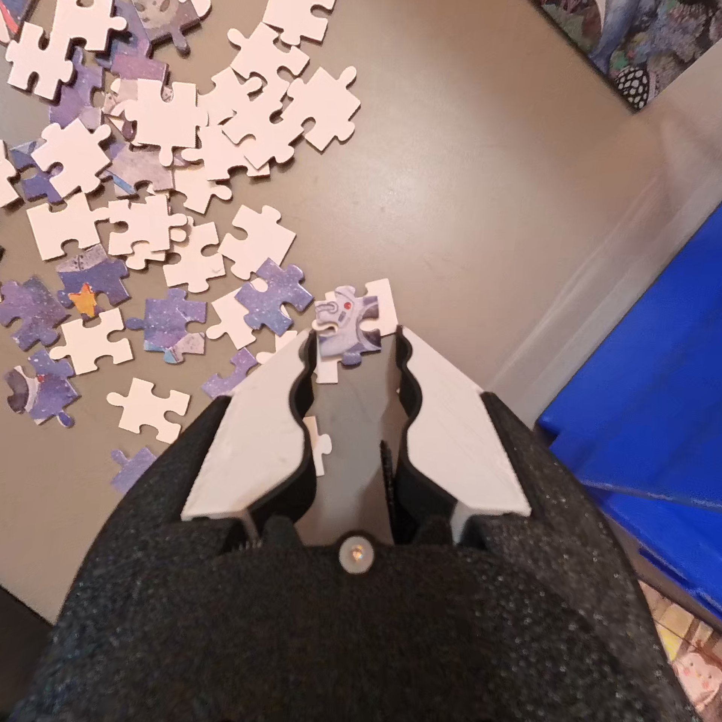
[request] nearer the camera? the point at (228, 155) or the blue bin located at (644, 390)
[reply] The blue bin located at (644, 390)
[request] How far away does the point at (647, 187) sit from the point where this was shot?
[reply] Around 6.0 inches
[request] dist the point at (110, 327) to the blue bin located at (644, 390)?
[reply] Around 9.2 inches
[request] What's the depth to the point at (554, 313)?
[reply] Around 6.0 inches
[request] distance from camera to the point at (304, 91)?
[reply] Around 6.0 inches
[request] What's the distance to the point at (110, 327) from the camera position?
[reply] Around 6.1 inches
